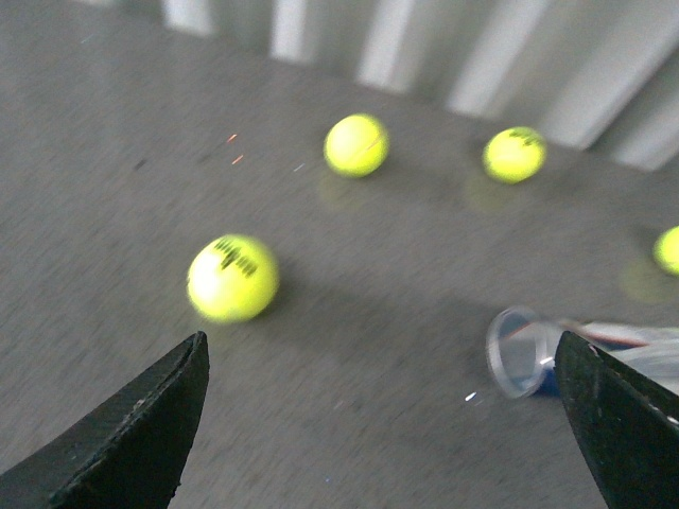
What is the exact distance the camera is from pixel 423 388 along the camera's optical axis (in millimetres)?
364

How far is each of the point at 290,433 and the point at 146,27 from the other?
57.3 cm

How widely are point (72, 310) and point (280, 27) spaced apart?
1.531 ft

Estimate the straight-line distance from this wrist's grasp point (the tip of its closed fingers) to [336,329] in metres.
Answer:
0.28

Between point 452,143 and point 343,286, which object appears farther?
point 452,143

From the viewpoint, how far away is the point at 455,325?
409 millimetres

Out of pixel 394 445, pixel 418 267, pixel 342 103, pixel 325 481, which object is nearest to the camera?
pixel 325 481

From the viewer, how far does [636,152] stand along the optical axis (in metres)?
0.66

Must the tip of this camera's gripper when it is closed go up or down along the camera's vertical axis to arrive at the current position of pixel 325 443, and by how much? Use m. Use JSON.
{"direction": "down", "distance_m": 0.118}

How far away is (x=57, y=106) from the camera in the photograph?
45.9cm

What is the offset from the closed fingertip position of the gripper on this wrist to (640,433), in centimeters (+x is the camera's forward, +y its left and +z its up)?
(-2.6, -4.5, -1.0)

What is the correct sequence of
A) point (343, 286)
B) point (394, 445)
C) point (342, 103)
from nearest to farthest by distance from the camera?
point (394, 445) < point (343, 286) < point (342, 103)

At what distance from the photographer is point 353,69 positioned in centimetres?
62.6

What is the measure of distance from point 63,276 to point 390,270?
0.29 meters

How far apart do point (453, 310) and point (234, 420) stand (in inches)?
8.99

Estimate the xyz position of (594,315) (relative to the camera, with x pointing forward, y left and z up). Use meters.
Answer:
(0.459, -0.279, -0.060)

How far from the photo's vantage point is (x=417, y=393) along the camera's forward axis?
0.36 m

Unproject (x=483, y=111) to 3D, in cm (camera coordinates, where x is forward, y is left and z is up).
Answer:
(64.1, -21.9, 22.7)

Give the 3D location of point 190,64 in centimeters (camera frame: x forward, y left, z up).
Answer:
(55.5, 19.6, 26.0)

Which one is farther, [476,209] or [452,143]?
[452,143]

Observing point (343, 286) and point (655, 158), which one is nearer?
point (343, 286)

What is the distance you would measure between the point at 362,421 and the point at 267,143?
328mm

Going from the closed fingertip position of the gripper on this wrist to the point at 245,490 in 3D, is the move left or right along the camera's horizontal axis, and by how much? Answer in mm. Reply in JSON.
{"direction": "left", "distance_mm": 74}

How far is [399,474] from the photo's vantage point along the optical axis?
32.0cm

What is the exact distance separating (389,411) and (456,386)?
69 millimetres

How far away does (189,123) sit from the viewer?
1.604ft

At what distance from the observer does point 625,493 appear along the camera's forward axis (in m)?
0.08
